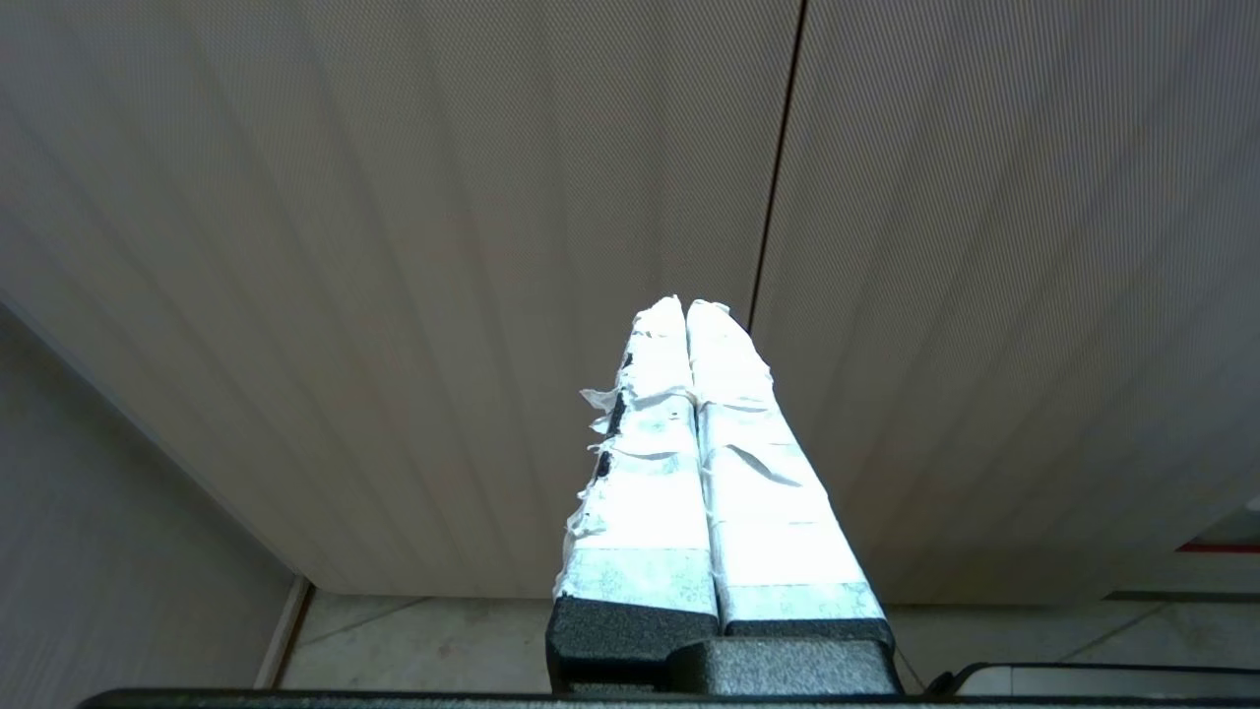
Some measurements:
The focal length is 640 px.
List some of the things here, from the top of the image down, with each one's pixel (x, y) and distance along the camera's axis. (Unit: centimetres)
- beige cabinet door: [360, 270]; 33.8 cm
- beige cabinet door: [1006, 309]; 34.8 cm

